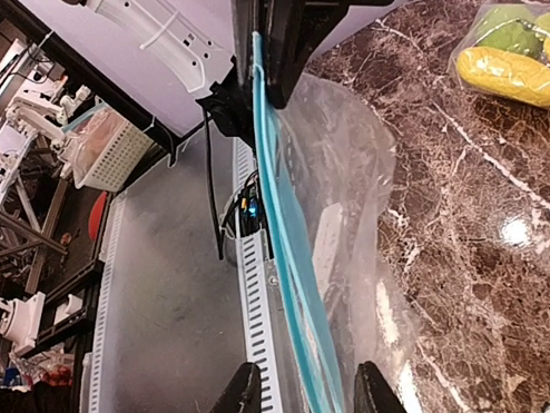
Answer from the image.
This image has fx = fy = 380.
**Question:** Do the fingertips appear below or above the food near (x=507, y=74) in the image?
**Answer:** Below

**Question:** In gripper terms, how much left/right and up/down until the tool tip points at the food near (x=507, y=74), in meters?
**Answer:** Right by 0.195 m / up by 0.044 m

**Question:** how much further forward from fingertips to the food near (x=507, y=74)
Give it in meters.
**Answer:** 0.283 m

